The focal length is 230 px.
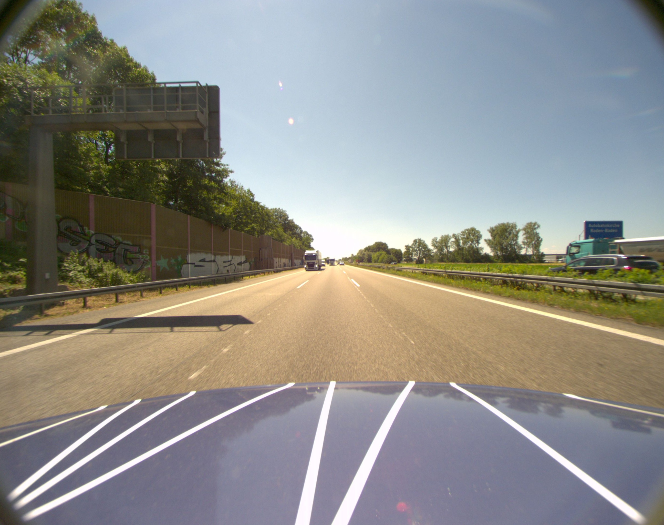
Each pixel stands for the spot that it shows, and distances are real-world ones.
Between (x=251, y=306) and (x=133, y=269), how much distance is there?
39.9 ft

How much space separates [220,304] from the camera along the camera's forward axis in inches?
380

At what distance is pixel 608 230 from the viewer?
25.6 metres

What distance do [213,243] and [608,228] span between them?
42.8 meters

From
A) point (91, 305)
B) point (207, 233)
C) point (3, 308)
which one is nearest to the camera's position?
point (3, 308)

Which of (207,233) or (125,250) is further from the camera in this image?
(207,233)

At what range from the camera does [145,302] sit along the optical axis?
1106cm

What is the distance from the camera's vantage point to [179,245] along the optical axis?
1922 cm

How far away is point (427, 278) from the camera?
18.2m

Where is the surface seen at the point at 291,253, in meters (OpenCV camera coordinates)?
(-10.86, -3.08, 61.24)

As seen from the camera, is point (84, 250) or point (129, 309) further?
point (84, 250)

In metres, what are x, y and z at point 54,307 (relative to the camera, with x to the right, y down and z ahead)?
(-10.95, 1.65, 9.14)

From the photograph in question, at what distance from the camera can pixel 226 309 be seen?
27.9 ft

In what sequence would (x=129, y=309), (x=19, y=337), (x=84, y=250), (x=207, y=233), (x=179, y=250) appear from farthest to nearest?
(x=207, y=233) → (x=179, y=250) → (x=84, y=250) → (x=129, y=309) → (x=19, y=337)

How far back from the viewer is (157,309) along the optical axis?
909 centimetres

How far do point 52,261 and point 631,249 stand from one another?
31832 millimetres

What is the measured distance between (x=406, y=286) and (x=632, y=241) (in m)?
16.3

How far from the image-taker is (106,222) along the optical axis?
1478 centimetres

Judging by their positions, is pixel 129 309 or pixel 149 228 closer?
pixel 129 309

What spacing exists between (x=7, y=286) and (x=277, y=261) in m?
36.7

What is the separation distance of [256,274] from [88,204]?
16725 millimetres

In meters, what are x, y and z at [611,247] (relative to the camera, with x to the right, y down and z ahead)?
(19.85, -1.24, 16.64)

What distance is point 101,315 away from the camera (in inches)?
328
